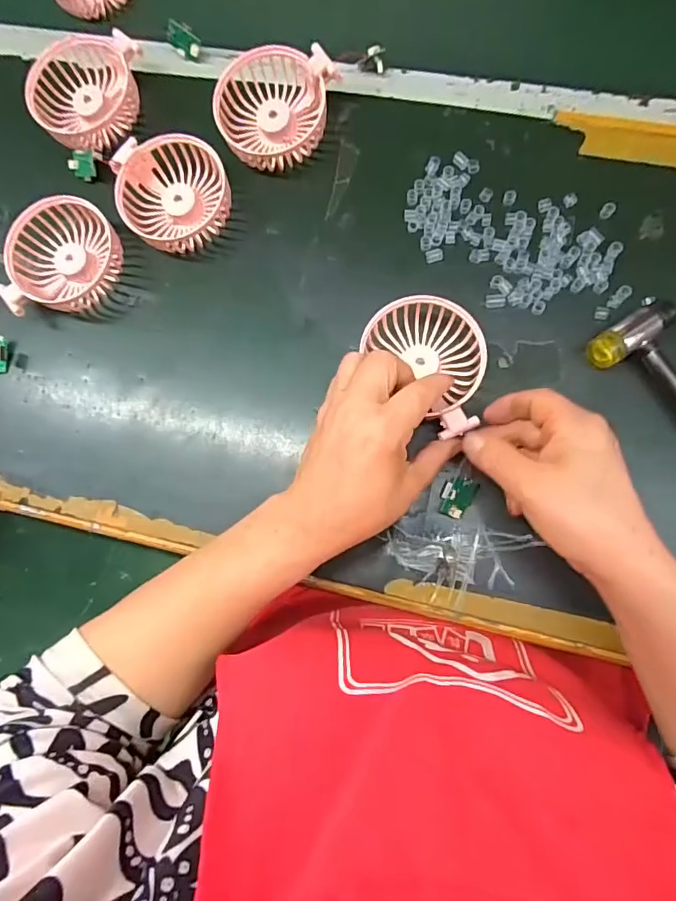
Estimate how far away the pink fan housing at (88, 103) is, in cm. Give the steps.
Edge pixels: (98, 35), (98, 158)
Physical size ≈ 10.6 cm
Apparent size = 158 - 35 = 123 px
Focal length ≈ 500 px
Distance = focal length × physical size / apparent size = 500 × 10.6 / 123 = 43.1 cm
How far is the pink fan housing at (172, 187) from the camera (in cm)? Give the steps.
Edge pixels: (172, 133), (172, 255)
Physical size ≈ 10.1 cm
Apparent size = 255 - 133 = 122 px
Distance = focal length × physical size / apparent size = 500 × 10.1 / 122 = 41.4 cm
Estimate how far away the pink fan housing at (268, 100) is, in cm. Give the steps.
Edge pixels: (273, 44), (273, 173)
Physical size ≈ 10.6 cm
Apparent size = 173 - 44 = 129 px
Distance = focal length × physical size / apparent size = 500 × 10.6 / 129 = 41.1 cm
